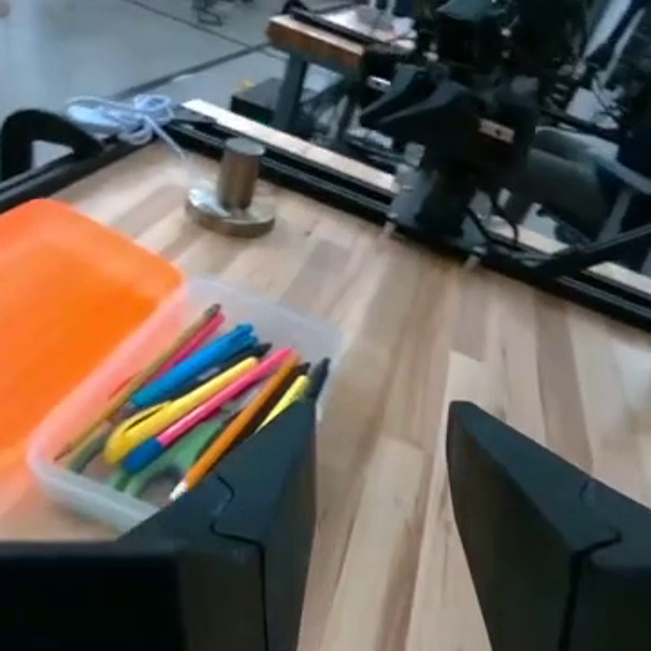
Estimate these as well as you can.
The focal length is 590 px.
Q: Gripper needs to go left or right to reach the pink pen at 263,369?
A: left
Q: How far is the blue pen at 221,346 from the end effector fingertips? Measure in cm.
A: 33.6cm
Q: Would moving the gripper 20cm in its pointing direction leave it still before the pink pen at 263,369?
A: yes
